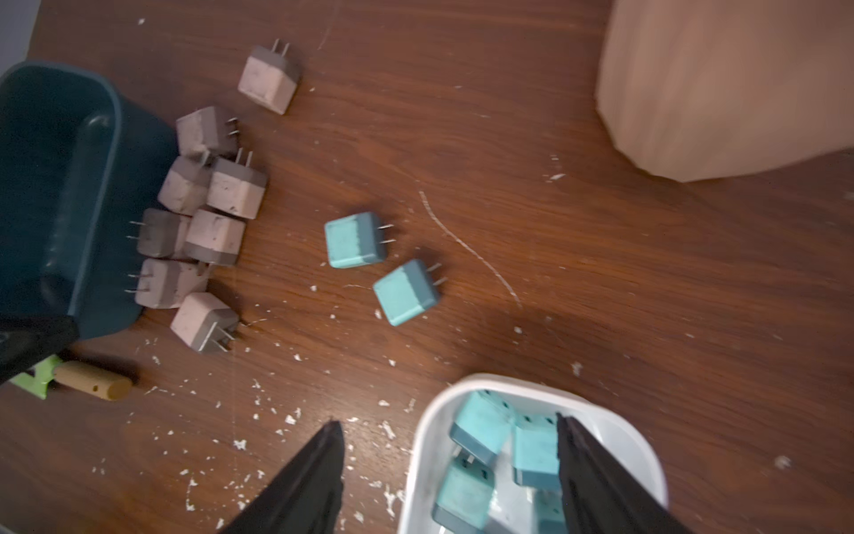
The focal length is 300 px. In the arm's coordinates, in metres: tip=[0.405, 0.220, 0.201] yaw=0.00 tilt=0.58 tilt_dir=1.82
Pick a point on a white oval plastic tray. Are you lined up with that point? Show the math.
White oval plastic tray: at (511, 505)
Going straight down, the gripper lands at: (466, 350)
Offset right in the picture ≈ 0.037 m
Offset up in the picture ≈ -0.121 m
Picture right, in the arm's axes = (cos(yaw), sin(yaw)) = (cos(0.00), sin(0.00)) = (1.000, 0.000)
Picture up, in the arm's axes = (-sin(yaw), cos(yaw)) = (0.000, 1.000)
Move = offset right × picture right + offset up × picture up = 0.037 × (1.000, 0.000) + (-0.121) × (0.000, 1.000) = (0.037, -0.121) m
Goal = tip + move = (0.405, 0.220) + (0.037, -0.121) = (0.442, 0.099) m
Length of the move = √(0.037² + (-0.121)²) = 0.127 m
Lined up (within 0.02 m)? 0.127 ≥ 0.02, so no
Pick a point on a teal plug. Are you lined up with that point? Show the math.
Teal plug: at (354, 234)
Going straight down, the gripper lands at: (466, 350)
Offset right in the picture ≈ -0.096 m
Offset up in the picture ≈ 0.095 m
Picture right, in the arm's axes = (cos(yaw), sin(yaw)) = (cos(0.00), sin(0.00)) = (1.000, 0.000)
Picture up, in the arm's axes = (-sin(yaw), cos(yaw)) = (0.000, 1.000)
Move = offset right × picture right + offset up × picture up = -0.096 × (1.000, 0.000) + 0.095 × (0.000, 1.000) = (-0.096, 0.095) m
Goal = tip + move = (0.405, 0.220) + (-0.096, 0.095) = (0.309, 0.315) m
Length of the move = √((-0.096)² + 0.095²) = 0.135 m
Lined up (within 0.02 m)? 0.135 ≥ 0.02, so no
